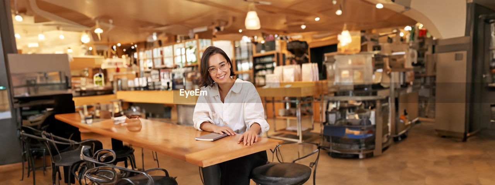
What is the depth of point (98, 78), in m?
4.660
